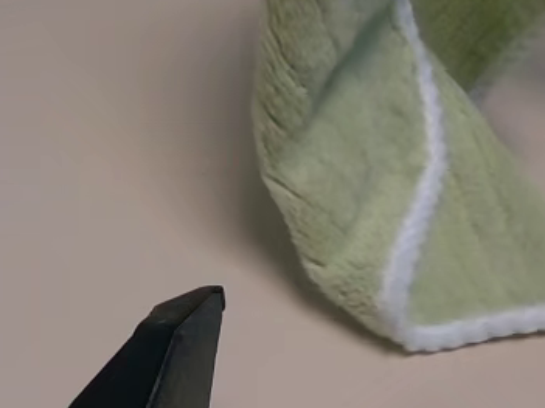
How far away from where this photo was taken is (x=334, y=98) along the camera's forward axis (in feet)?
0.696

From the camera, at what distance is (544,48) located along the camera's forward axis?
442 millimetres

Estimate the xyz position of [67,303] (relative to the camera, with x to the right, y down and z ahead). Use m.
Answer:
(-0.073, 0.036, 0.225)

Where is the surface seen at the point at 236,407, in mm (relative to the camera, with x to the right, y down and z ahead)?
(-11, 64, 191)

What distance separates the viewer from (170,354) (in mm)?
92

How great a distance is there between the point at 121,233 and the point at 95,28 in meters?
0.216

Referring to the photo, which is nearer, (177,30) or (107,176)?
(107,176)

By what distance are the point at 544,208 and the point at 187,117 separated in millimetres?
187

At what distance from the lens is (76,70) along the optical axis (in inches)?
14.67

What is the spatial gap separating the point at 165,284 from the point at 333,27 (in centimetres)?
11.1

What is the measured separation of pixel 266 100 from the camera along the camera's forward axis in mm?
198

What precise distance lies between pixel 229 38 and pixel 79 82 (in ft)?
0.357

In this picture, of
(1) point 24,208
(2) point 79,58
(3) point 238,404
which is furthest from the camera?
(2) point 79,58

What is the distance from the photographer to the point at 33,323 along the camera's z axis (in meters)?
0.217

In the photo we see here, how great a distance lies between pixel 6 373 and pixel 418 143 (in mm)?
162

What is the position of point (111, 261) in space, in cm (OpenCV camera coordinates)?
(-6.2, 2.3, 24.3)

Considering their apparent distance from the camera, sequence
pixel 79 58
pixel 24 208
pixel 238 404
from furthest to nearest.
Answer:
pixel 79 58, pixel 24 208, pixel 238 404

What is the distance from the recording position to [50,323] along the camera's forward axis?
217mm

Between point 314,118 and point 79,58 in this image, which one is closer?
point 314,118

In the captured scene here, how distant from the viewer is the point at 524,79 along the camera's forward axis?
0.397 metres

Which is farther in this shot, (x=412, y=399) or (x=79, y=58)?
(x=79, y=58)

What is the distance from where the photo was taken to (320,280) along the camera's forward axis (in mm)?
215

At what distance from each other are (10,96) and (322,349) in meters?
0.231
